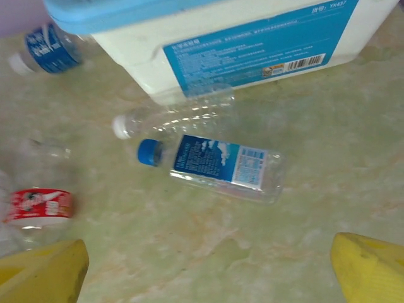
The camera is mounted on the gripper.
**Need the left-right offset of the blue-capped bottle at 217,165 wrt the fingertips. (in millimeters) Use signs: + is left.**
-12

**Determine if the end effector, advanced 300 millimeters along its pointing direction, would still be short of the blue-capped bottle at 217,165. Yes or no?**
No.

